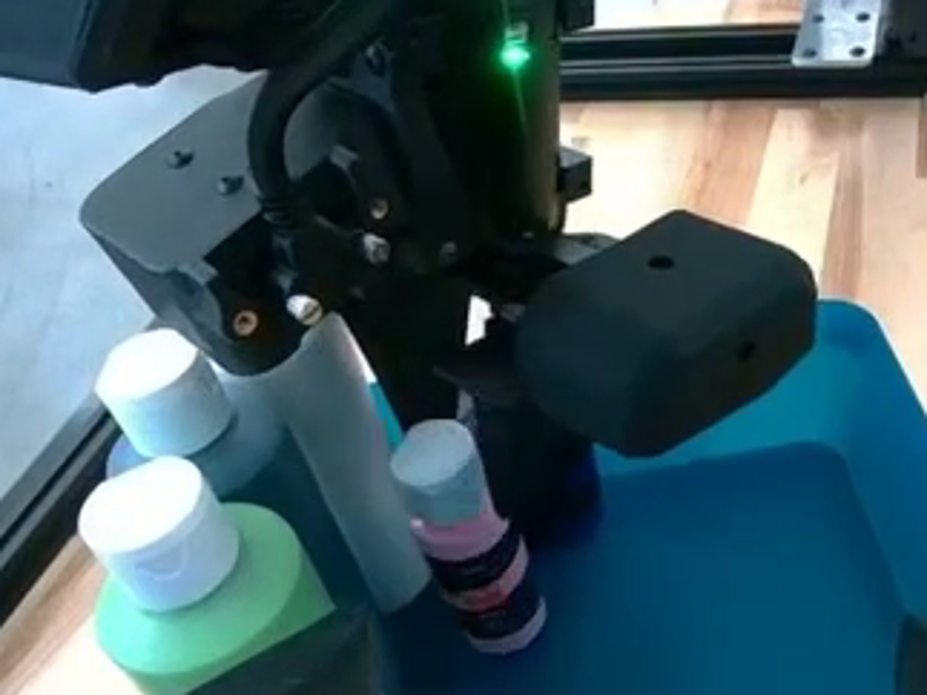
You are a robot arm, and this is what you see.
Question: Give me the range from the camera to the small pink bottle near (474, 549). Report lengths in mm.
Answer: ~306 millimeters

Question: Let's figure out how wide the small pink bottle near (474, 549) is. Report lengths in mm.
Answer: ~28 millimeters

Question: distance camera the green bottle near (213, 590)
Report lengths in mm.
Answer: ~205 millimeters

